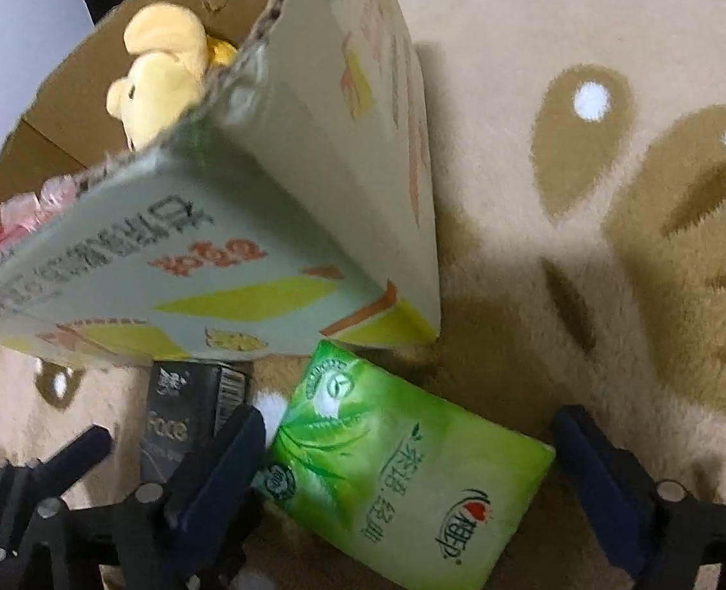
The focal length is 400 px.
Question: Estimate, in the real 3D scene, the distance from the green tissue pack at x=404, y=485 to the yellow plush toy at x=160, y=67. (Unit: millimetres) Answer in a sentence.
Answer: Measured in 3D, the distance from the green tissue pack at x=404, y=485 to the yellow plush toy at x=160, y=67 is 182 millimeters.

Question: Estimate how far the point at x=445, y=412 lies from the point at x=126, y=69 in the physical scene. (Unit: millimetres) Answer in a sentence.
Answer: From the point at x=126, y=69 to the point at x=445, y=412 it is 226 millimeters.

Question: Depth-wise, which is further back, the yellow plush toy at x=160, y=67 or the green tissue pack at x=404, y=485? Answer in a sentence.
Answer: From the camera's viewpoint, the farther of the yellow plush toy at x=160, y=67 and the green tissue pack at x=404, y=485 is the yellow plush toy.

